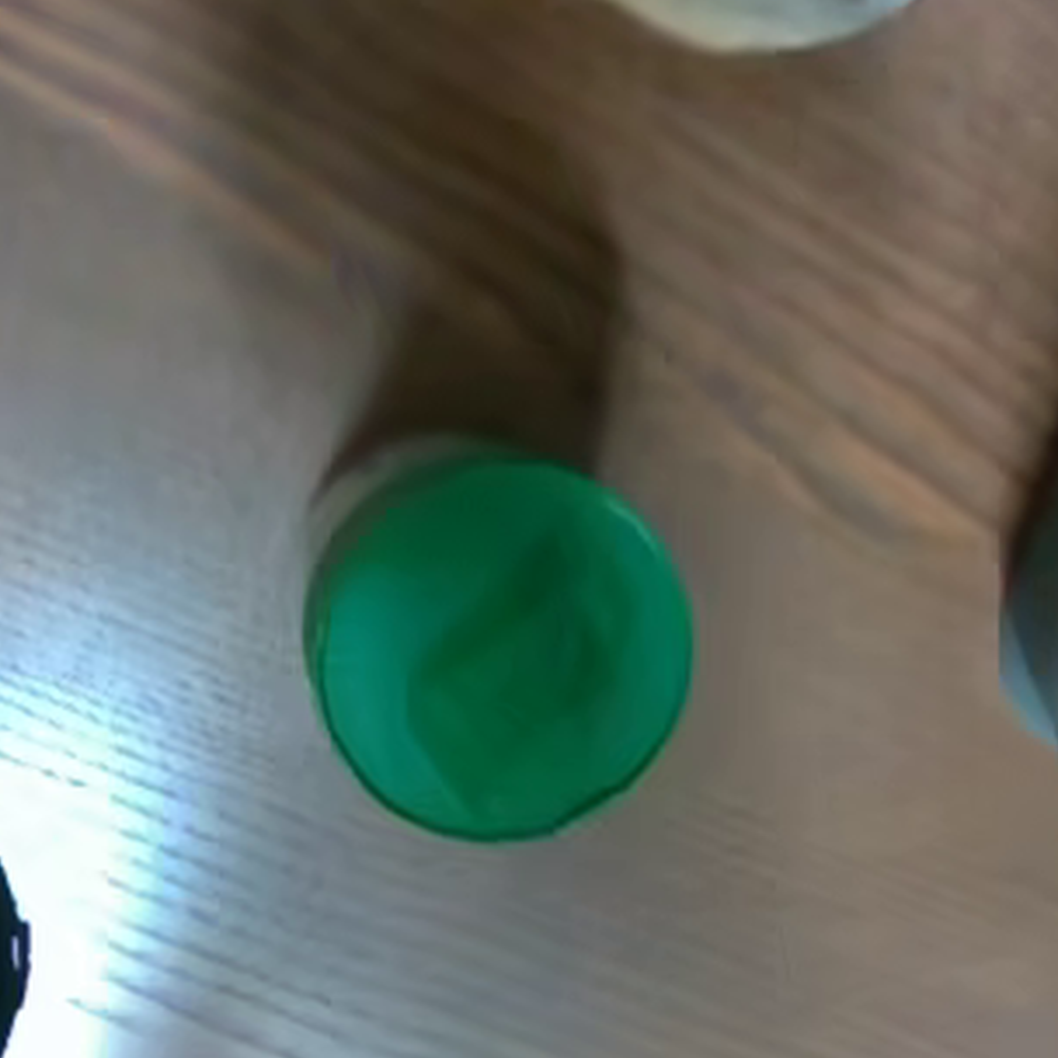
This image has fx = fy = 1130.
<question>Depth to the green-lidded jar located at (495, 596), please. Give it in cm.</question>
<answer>18.8 centimeters</answer>
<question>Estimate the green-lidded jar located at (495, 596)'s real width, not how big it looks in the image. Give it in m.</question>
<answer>0.065 meters</answer>
